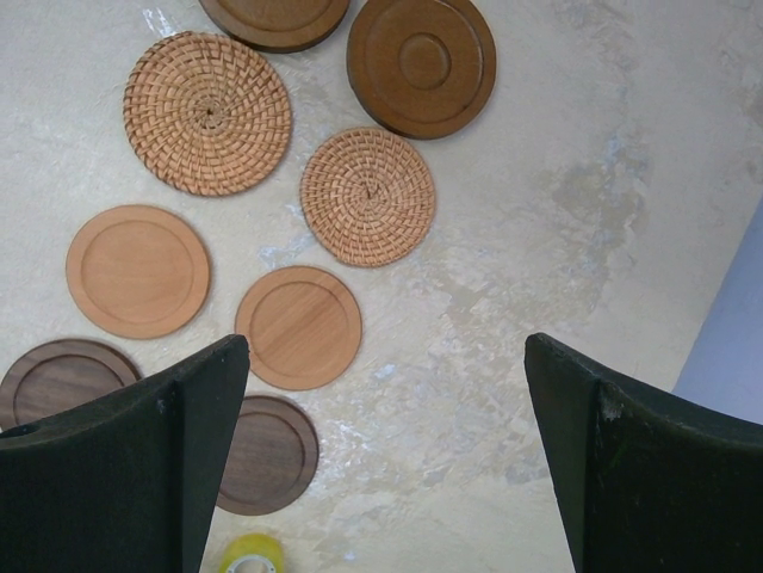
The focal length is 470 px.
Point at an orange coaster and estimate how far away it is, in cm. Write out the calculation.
Pixel: (136, 262)
Edge pixels: (67, 272), (209, 272)
Size in pixels = 209 − 67 = 142 px
Physical size ≈ 9.0 cm
Distance from the camera = focal length × physical size ÷ size in pixels = 470 × 9.0 ÷ 142 = 29.8 cm
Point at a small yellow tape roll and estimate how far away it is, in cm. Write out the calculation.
Pixel: (258, 548)
Edge pixels: (224, 553), (281, 553)
Size in pixels = 281 − 224 = 57 px
Physical size ≈ 4.1 cm
Distance from the camera = focal length × physical size ÷ size in pixels = 470 × 4.1 ÷ 57 = 33.8 cm
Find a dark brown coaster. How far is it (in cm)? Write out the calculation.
Pixel: (271, 466)
Edge pixels: (258, 515), (288, 401)
Size in pixels = √((288 − 258)² + (515 − 401)²) = 118 px
Physical size ≈ 9.0 cm
Distance from the camera = focal length × physical size ÷ size in pixels = 470 × 9.0 ÷ 118 = 35.8 cm
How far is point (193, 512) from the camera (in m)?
0.108
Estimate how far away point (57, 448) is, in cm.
6.5
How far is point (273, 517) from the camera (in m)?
0.351
